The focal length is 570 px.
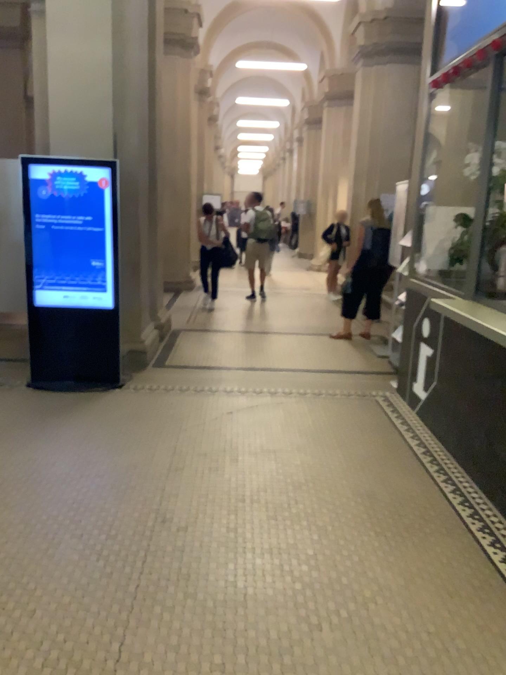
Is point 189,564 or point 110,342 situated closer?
point 189,564

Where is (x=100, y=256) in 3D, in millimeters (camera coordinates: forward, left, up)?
(4621, 1236, 605)

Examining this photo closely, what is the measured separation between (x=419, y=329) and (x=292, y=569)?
230 centimetres

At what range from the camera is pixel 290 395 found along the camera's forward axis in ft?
15.1

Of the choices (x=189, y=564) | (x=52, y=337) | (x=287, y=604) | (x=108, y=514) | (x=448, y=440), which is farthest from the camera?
(x=52, y=337)

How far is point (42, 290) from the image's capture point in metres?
4.58

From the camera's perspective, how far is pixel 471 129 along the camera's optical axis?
3.83 meters

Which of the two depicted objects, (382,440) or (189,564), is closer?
(189,564)

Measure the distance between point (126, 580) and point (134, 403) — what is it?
2111 mm

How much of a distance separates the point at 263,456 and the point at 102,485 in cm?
98

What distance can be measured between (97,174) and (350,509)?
316 centimetres

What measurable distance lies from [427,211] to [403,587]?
328cm

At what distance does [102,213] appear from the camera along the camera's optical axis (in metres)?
4.53

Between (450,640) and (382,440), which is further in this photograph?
(382,440)

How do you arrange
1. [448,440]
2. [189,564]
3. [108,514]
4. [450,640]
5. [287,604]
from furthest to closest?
1. [448,440]
2. [108,514]
3. [189,564]
4. [287,604]
5. [450,640]

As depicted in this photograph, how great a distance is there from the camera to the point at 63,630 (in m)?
2.02

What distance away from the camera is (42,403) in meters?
4.26

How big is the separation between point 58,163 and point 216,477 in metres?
2.79

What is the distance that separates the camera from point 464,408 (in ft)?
11.1

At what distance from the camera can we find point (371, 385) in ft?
16.2

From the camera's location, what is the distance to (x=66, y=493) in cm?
295

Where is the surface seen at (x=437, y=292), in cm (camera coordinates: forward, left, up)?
(366, -120, 24)

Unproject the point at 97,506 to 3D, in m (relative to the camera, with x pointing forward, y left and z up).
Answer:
(2.84, 0.77, -0.88)
